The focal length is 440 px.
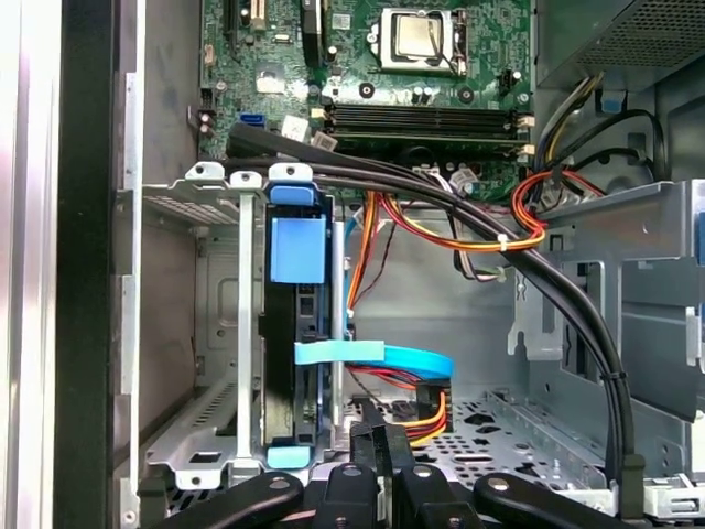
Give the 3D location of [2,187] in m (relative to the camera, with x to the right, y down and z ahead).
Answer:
(-0.260, -0.061, 0.320)

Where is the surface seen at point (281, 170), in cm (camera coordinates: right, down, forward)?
(-2.9, -4.0, 17.4)

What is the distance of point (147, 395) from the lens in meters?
0.210

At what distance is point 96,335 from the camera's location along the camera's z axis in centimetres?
15.4

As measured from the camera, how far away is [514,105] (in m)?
0.325

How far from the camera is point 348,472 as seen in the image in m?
0.111

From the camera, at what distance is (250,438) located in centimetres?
17.8

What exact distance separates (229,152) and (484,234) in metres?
0.172

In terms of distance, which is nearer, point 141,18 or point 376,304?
point 141,18

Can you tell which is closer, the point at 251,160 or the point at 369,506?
the point at 369,506

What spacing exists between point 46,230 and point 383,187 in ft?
0.842

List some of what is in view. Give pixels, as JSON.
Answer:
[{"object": "blue cable", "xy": [375, 356]}]

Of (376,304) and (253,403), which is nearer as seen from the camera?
(253,403)

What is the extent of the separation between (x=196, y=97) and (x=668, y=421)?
0.334m

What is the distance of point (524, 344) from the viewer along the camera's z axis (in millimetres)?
282

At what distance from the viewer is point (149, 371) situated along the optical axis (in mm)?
217

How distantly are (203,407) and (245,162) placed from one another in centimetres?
14.3

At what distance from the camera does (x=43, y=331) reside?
0.321 metres
